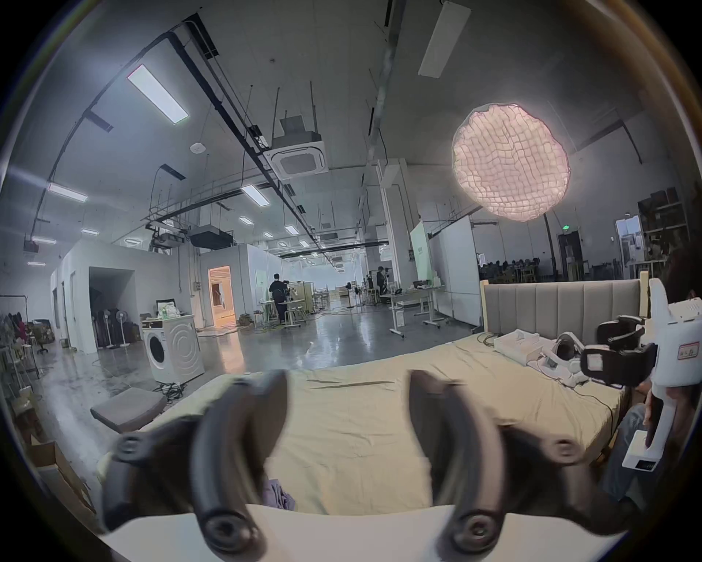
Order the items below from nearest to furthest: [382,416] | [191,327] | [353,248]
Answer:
[382,416], [191,327], [353,248]

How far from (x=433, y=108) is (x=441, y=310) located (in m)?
5.109

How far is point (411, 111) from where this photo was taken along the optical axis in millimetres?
3972

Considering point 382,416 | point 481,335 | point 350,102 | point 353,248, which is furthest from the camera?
point 353,248

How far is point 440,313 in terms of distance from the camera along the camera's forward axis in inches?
181.57

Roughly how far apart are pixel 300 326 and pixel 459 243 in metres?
4.497

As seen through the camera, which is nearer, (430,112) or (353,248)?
(430,112)

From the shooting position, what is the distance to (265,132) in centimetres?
414.7

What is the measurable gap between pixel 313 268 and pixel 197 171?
5223 millimetres

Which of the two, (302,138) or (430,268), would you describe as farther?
(430,268)

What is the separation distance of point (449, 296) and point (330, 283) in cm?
459.7

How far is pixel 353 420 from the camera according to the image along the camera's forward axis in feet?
2.112

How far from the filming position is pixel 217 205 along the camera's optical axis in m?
6.114

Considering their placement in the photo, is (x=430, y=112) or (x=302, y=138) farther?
(x=430, y=112)

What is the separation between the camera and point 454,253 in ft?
11.265

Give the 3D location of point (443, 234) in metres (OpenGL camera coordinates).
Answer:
(1.828, 0.942, -3.778)

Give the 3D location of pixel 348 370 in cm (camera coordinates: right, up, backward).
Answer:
(-1.5, -51.4, -113.7)

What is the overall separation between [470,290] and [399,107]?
458.6 centimetres

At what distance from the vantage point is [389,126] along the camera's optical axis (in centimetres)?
460.5

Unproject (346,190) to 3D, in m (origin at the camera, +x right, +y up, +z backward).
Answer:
(-0.201, 3.627, -7.713)

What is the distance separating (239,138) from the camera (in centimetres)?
259.4

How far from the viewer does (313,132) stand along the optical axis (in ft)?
9.457

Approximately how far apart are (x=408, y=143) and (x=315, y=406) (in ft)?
22.805
